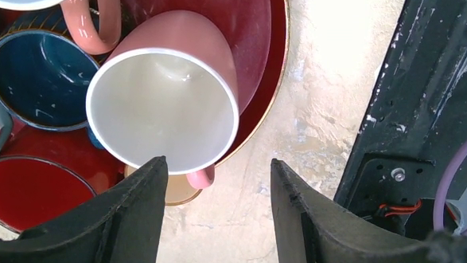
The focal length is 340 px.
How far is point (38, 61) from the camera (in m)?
0.255
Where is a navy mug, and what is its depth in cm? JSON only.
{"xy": [40, 68], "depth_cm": 25.5}
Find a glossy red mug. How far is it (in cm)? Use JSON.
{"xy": [19, 201], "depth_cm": 25.7}
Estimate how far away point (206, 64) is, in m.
0.168
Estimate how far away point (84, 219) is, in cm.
8.2
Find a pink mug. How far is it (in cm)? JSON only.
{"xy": [162, 94], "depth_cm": 26.8}
